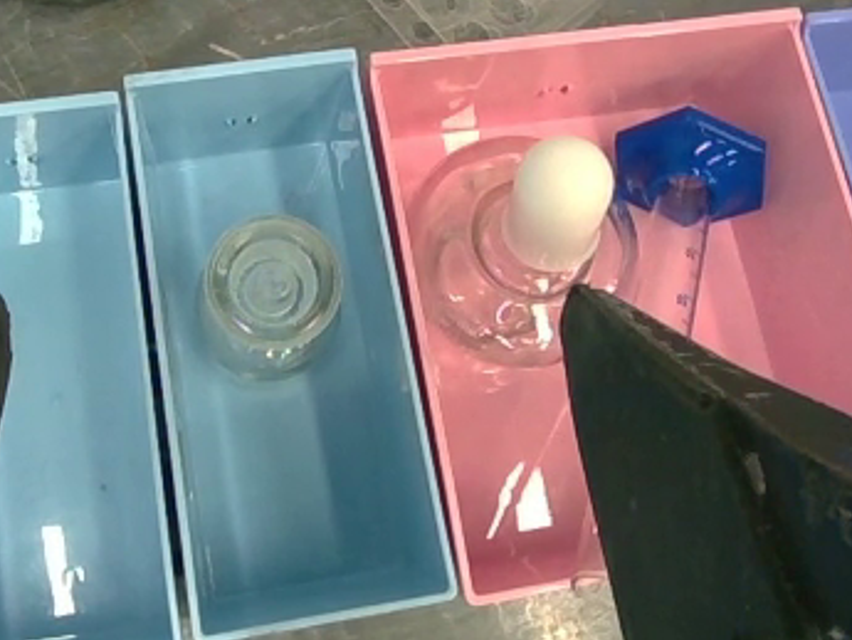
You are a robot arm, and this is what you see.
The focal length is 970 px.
Should the operator aim the camera further right or left to frame the small blue cap at pixel x=685, y=142 in the middle?
Answer: right
To bring the white stopper to the middle of the view, should the image content be dragged left or right?
Answer: left
To tow the small blue cap at pixel x=685, y=142 further from the centre of the photo, which side of it should the rope be tied to, right or left?
Answer: right
Would the white stopper be in the half of this photo touching the neighbouring image if the neighbour went on the left?
Answer: no
